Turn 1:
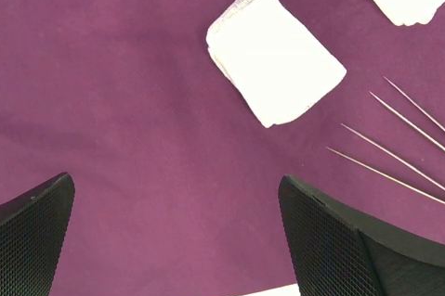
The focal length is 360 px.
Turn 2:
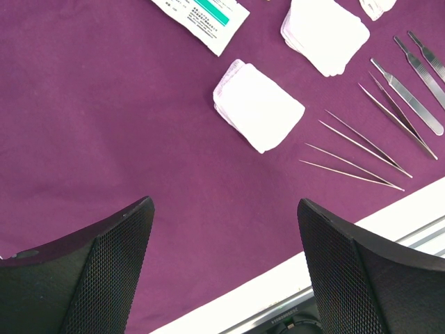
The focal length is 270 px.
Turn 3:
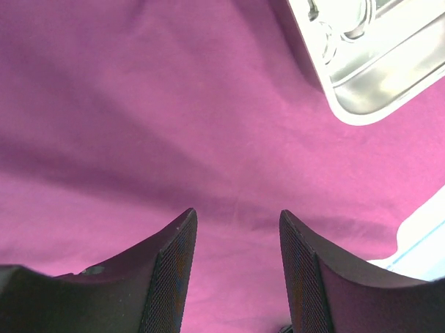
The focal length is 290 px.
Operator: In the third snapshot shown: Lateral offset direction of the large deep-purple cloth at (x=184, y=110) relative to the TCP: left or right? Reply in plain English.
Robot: From what I can see, left.
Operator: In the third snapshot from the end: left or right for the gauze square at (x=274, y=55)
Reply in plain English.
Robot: Right, I think.
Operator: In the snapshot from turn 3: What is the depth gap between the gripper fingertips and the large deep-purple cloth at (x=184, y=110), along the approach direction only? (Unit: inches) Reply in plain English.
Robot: About 2.5 in along the axis.
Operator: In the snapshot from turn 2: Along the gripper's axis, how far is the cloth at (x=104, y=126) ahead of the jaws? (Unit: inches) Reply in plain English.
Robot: 3.8 in more.
